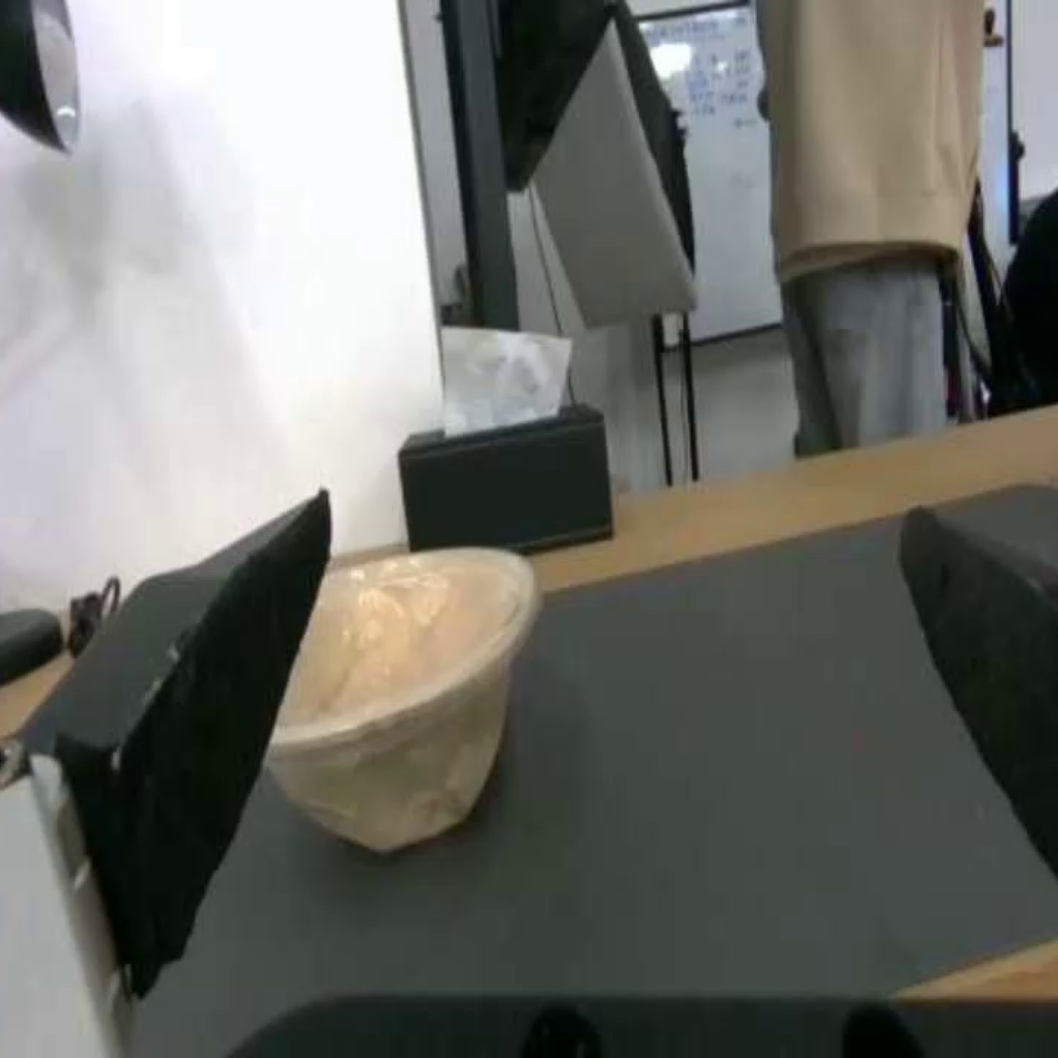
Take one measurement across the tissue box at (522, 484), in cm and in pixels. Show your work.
True span ≈ 19.5 cm
Opposite edges: (404, 506), (606, 470)
Span in pixels = √((606 − 404)² + (506 − 470)²) = 205 px
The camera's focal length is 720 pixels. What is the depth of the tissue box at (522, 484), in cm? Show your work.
Distance from the camera = focal length × true span ÷ span in pixels = 720 × 19.5 ÷ 205 = 68.5 cm
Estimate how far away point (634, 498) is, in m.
0.84
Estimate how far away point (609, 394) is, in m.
2.95
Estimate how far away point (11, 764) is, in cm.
7.4
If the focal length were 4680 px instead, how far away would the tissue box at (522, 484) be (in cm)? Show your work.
Distance from the camera = focal length × true span ÷ span in pixels = 4680 × 19.5 ÷ 205 = 445.2 cm
